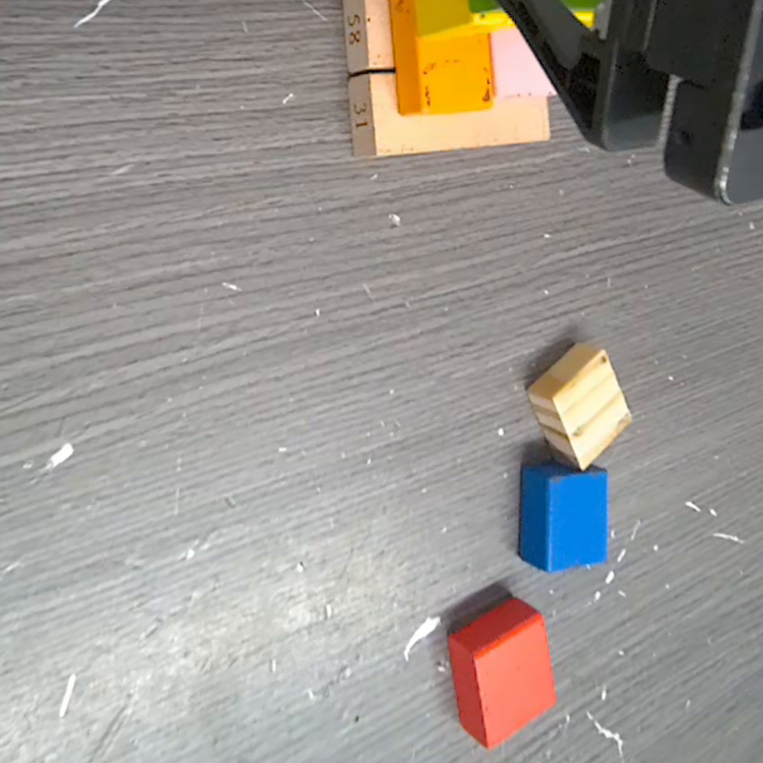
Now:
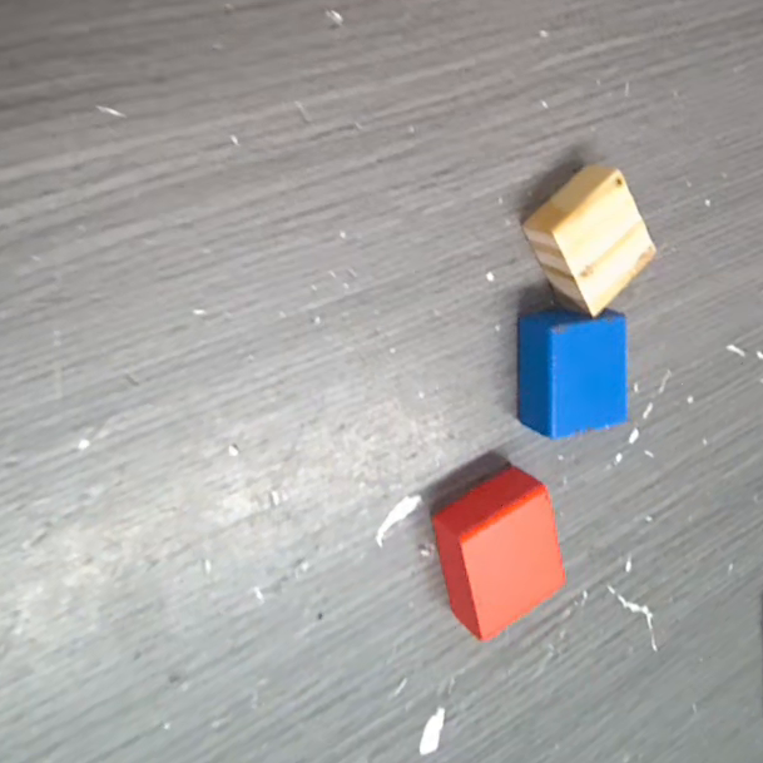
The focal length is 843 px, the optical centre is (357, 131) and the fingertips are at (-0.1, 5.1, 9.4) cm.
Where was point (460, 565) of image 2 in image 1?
[472, 679]
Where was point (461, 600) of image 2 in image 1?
[471, 712]
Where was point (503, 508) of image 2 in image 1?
[507, 631]
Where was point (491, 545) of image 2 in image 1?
[497, 664]
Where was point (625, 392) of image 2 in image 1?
[605, 536]
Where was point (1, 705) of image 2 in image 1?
out of view
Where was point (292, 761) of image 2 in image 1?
out of view
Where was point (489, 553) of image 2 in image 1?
[495, 670]
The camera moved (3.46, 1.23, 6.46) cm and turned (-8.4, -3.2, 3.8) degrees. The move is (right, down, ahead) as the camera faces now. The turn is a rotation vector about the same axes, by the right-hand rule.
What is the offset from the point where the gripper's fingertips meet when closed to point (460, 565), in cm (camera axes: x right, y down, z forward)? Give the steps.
Match in image 1: (472, 679)
Lens distortion: small
Without the rotation = (472, 679) rotated by (8.4, 3.2, -3.8) degrees = (539, 512)
Parallax in x = 539 - 460 = 79 px
Pixels from centre = 539 - 357 = 182 px
Depth = (focal length * move right - pixels from centre * move ahead) / parallax = (843 * 3.46 - 182 * 6.46) / 79 = (2916.78 - 1175.72) / 79 = 1741.06 / 79 = 22.0 cm
Right of the camera ≈ 2.7 cm
Down from the camera ≈ 10.6 cm
From the fingertips = (right, down, depth) - fingertips = (2.7, 10.6, 22.0) - (-0.1, 5.1, 9.4) = (2.8, 5.5, 12.6) cm
Would closing now pinch that exact spot? no
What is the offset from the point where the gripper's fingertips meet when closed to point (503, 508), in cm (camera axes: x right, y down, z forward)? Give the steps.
Match in image 1: (507, 631)
Lens distortion: small
Without the rotation = (507, 631) rotated by (8.4, 3.2, -3.8) degrees = (571, 470)
Parallax in x = 571 - 503 = 68 px
Pixels from centre = 571 - 357 = 214 px
Depth = (focal length * move right - pixels from centre * move ahead) / parallax = (843 * 3.46 - 214 * 6.46) / 68 = (2916.78 - 1382.44) / 68 = 1534.34 / 68 = 22.6 cm
Right of the camera ≈ 3.9 cm
Down from the camera ≈ 9.5 cm
From the fingertips = (right, down, depth) - fingertips = (3.9, 9.5, 22.6) - (-0.1, 5.1, 9.4) = (4.0, 4.4, 13.2) cm
Would closing now pinch that exact spot? no
